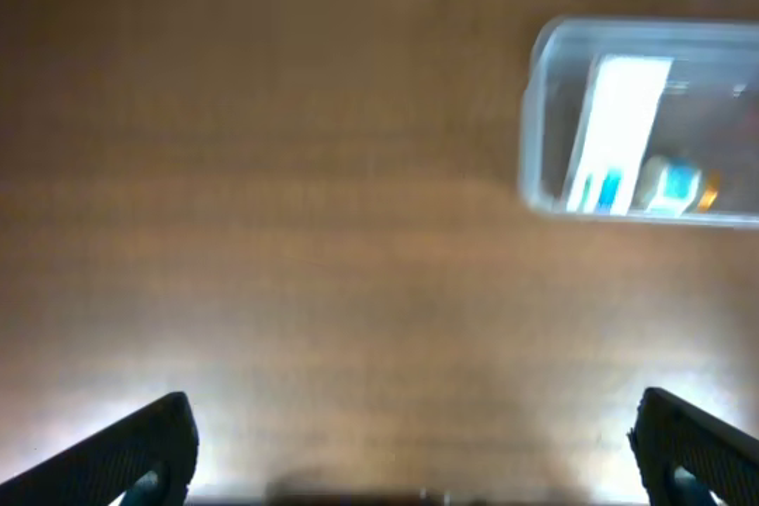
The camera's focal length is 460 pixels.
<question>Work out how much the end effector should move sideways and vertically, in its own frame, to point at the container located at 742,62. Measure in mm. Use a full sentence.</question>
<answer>To center the container located at 742,62 on the tool axis, the gripper moves 249 mm right and 52 mm up.</answer>
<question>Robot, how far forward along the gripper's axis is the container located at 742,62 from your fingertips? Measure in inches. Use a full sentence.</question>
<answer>Along where the gripper points, the separation between its tips and the container located at 742,62 is 12.1 in.</answer>
